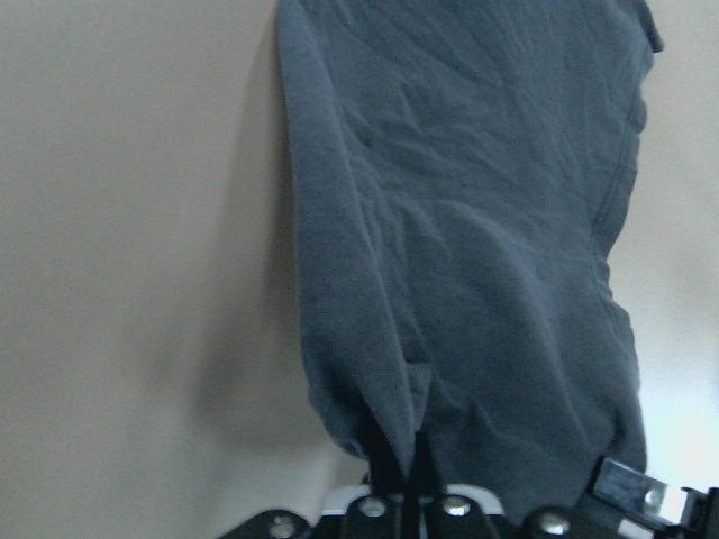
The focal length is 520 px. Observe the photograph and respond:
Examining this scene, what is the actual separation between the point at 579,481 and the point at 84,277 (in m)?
0.236

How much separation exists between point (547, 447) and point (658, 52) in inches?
14.64

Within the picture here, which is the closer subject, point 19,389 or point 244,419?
point 19,389

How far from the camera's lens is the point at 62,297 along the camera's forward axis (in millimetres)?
170

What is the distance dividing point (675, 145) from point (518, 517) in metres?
0.376

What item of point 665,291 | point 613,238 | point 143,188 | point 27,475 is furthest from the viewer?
point 665,291

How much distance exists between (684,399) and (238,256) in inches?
15.50

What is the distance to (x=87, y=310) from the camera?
0.174 meters

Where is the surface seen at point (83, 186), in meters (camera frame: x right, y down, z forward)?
(-0.094, -0.029, 0.178)

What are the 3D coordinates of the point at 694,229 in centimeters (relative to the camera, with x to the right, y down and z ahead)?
(29.6, -3.7, 46.2)

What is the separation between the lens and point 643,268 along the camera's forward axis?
40.2 cm

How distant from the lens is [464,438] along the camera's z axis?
9.13 inches

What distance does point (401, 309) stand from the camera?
0.754 feet

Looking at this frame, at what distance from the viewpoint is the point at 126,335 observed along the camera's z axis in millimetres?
180

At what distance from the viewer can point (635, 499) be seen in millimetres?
236

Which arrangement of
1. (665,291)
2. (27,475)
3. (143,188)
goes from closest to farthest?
(27,475), (143,188), (665,291)

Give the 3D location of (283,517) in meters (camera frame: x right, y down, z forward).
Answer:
(-0.015, 0.048, 0.101)

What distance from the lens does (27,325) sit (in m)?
0.164

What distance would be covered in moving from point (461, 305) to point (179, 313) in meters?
0.125

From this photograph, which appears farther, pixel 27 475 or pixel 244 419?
pixel 244 419

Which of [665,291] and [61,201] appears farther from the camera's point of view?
[665,291]

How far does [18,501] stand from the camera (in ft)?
0.518

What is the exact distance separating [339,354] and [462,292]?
103mm
